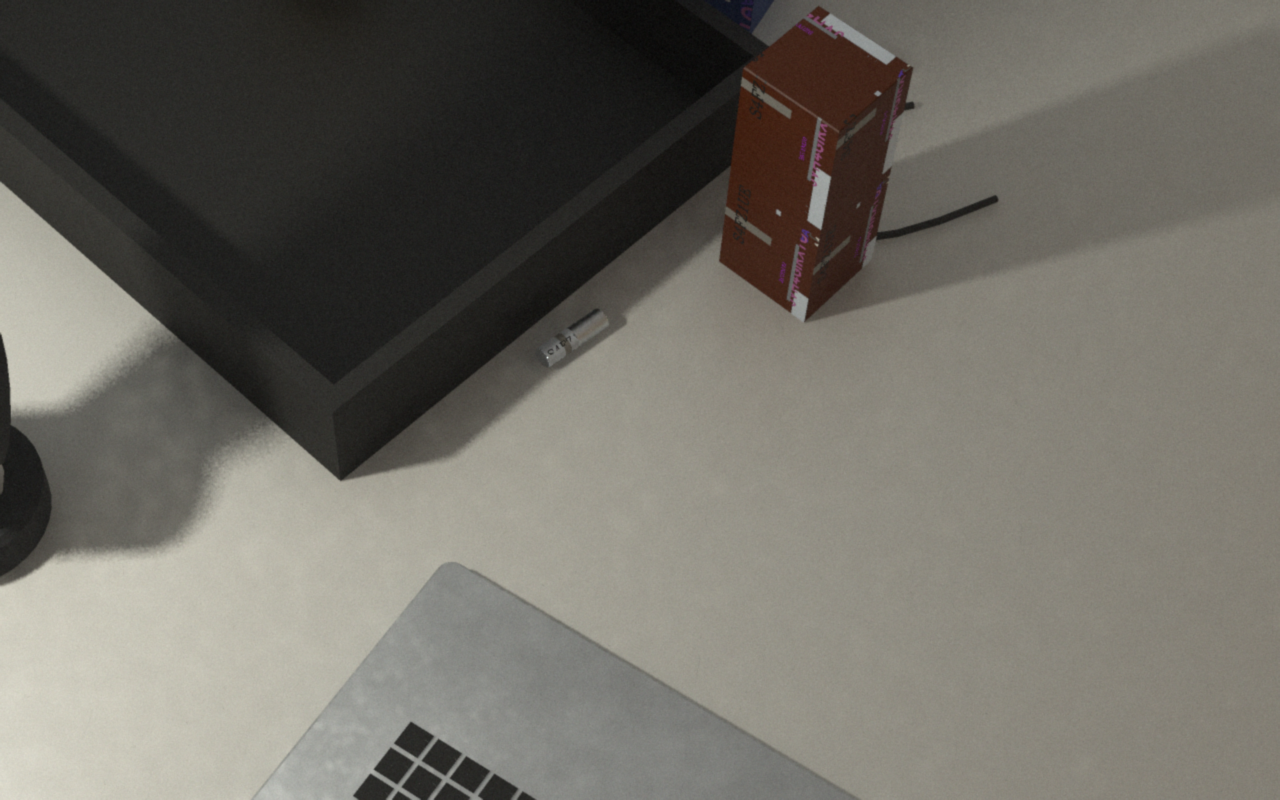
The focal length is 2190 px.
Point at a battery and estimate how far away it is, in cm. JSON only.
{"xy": [572, 337], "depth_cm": 138.7}
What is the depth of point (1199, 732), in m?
1.27
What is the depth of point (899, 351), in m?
1.41
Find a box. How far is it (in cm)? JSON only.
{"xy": [812, 161], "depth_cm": 130.0}
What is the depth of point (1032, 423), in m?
1.38
